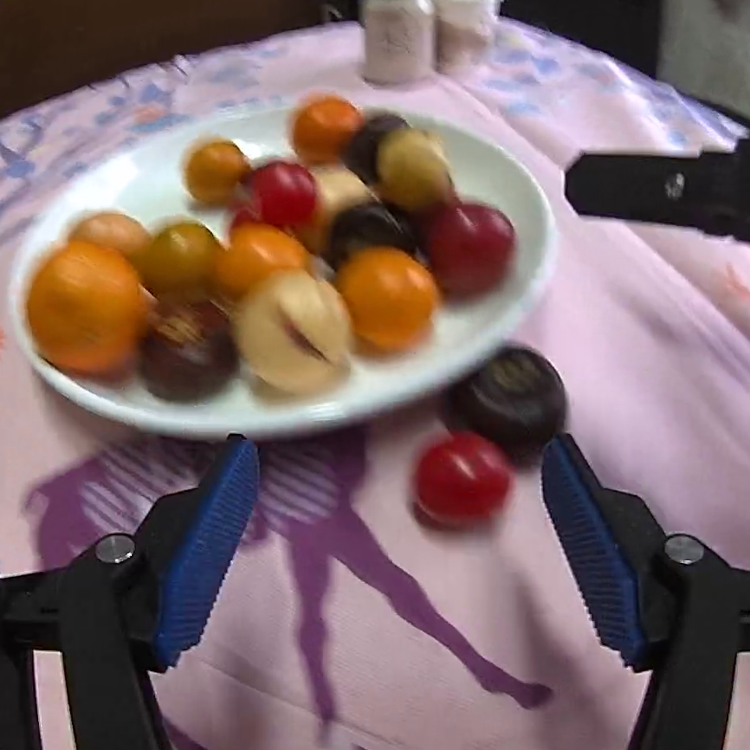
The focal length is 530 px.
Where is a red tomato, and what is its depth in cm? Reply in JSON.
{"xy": [461, 474], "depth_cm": 15.2}
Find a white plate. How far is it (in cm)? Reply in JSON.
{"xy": [144, 184], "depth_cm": 28.7}
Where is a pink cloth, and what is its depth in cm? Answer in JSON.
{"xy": [389, 693], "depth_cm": 12.2}
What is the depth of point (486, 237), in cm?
21.0
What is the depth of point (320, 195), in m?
0.228
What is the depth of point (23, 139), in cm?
40.9
